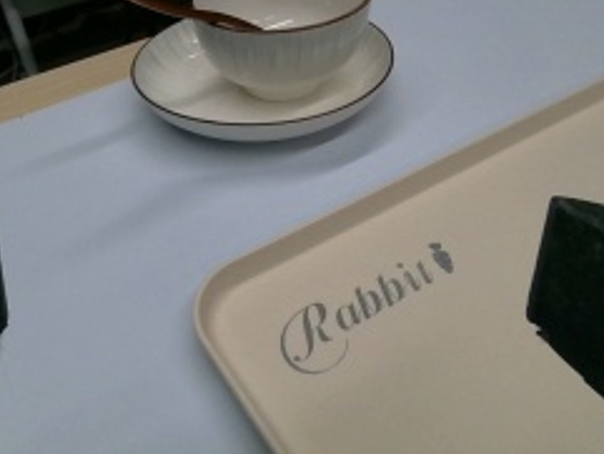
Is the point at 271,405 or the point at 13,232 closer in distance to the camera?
the point at 271,405

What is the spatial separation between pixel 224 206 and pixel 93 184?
87 millimetres

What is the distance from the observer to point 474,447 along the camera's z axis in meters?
0.21

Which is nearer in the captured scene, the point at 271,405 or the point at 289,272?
the point at 271,405

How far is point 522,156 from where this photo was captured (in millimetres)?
339

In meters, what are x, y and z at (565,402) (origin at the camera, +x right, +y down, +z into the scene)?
(0.100, 0.068, 0.227)

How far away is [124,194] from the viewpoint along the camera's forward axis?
31.7 cm

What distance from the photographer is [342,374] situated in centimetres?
23.2

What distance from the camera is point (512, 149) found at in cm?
34.4

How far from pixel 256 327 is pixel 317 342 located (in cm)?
2.8

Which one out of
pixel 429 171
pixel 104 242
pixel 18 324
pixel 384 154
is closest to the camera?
pixel 18 324

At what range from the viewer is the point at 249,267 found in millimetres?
266

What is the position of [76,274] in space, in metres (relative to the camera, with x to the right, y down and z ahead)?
(-0.118, 0.025, 0.271)

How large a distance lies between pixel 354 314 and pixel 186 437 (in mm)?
92

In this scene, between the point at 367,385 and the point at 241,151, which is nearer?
the point at 367,385

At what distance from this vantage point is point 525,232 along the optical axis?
0.964ft

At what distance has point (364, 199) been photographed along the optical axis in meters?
0.29

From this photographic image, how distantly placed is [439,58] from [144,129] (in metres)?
0.23

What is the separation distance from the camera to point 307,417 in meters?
0.22

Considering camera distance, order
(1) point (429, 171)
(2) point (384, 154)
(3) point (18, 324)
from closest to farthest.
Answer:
(3) point (18, 324), (1) point (429, 171), (2) point (384, 154)

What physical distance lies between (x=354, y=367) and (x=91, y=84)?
1.162 ft

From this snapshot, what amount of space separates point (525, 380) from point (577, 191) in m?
0.13

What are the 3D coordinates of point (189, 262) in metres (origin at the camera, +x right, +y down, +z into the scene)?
(-0.059, 0.018, 0.279)
